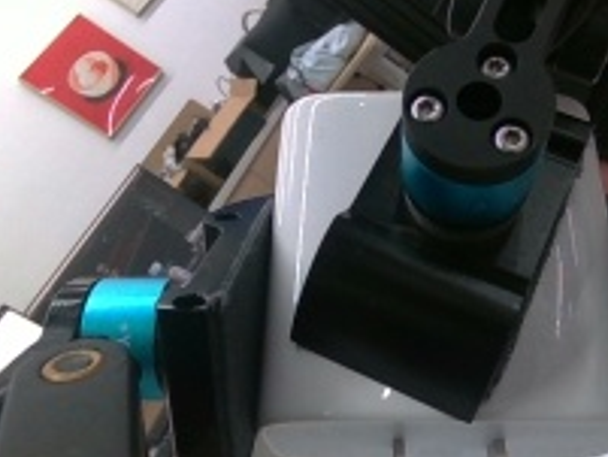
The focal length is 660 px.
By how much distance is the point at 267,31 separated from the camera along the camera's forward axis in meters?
3.02

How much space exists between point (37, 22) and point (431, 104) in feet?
12.37

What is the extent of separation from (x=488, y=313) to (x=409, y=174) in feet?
0.06

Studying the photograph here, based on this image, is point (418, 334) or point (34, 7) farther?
point (34, 7)

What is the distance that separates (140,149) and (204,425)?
11.406 ft

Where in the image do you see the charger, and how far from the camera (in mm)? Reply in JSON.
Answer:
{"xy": [558, 352], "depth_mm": 79}

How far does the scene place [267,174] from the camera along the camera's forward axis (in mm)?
2912

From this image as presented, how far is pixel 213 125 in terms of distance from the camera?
10.624ft

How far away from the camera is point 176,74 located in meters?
3.58

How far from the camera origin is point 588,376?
7.7 cm

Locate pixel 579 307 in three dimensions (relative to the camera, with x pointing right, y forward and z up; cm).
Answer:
(3.5, 8.0, -1.0)

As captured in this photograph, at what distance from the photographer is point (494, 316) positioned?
68mm

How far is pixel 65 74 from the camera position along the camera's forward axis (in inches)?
135.01

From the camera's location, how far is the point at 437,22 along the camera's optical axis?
1378 millimetres

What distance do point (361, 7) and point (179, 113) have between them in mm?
2288

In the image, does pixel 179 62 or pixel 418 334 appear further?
pixel 179 62

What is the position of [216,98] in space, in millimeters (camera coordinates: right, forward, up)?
(-454, 3597, 693)

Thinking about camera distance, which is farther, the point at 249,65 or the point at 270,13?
the point at 249,65
